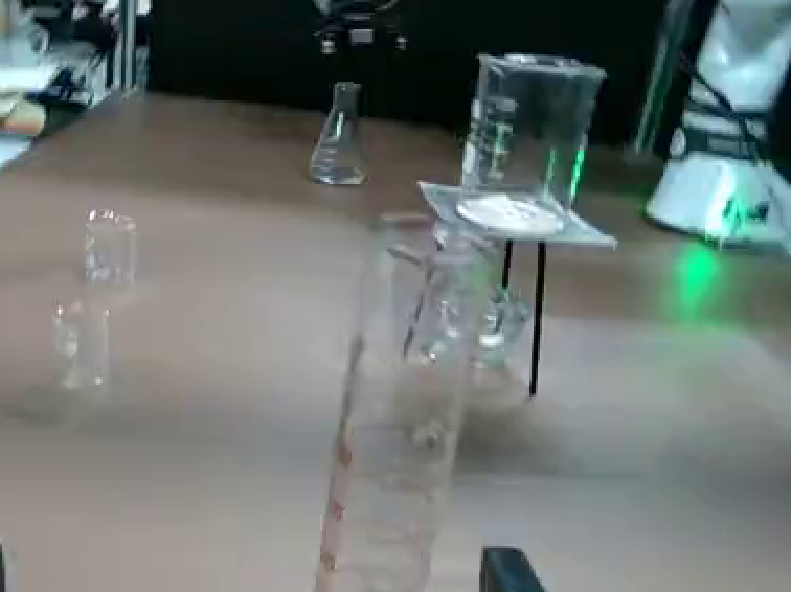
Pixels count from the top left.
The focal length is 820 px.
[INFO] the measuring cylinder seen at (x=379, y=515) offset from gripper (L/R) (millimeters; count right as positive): 30
